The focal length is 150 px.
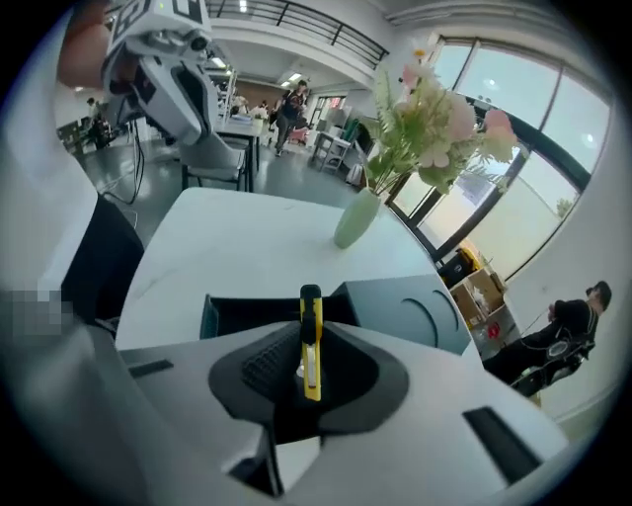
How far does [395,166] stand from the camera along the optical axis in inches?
6.78

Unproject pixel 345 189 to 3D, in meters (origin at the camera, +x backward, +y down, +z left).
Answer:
(-2.862, -1.215, -0.623)

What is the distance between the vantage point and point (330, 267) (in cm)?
26.5

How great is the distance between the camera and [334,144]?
2.768 m

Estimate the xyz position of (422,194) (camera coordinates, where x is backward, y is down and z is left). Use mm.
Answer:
(-2378, -1048, -2055)

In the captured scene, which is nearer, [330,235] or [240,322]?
[240,322]

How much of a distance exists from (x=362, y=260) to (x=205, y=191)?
1.268 feet

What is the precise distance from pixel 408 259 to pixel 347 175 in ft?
11.128

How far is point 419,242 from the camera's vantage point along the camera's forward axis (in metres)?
2.486

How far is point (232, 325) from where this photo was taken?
0.148 meters

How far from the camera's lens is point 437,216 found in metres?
2.186

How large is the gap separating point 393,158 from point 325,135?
369.1 cm

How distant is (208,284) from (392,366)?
210 millimetres

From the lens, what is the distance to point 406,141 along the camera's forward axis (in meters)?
0.121

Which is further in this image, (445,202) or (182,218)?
(445,202)

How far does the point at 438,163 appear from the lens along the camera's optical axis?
0.108 meters

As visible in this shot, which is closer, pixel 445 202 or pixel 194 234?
pixel 194 234
